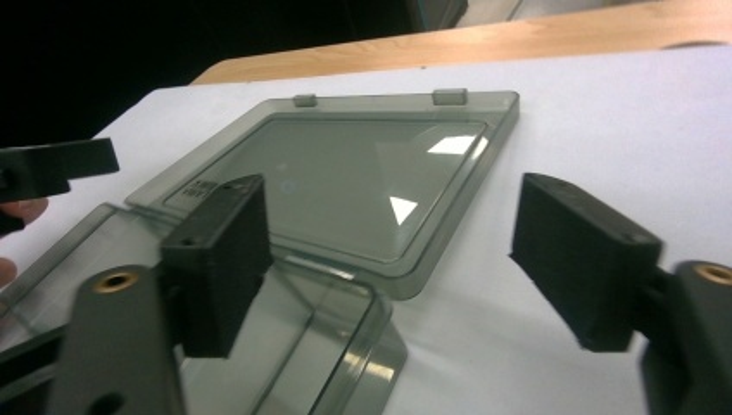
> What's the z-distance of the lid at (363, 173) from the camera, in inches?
8.4 inches
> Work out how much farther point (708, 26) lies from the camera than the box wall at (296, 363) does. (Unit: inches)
3.0 inches
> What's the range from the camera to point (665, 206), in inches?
5.4 inches
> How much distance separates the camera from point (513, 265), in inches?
5.7 inches
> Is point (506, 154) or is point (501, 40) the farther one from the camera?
point (501, 40)
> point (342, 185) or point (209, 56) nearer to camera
point (342, 185)
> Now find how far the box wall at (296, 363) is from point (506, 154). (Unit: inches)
5.3 inches
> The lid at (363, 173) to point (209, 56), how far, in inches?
33.1 inches
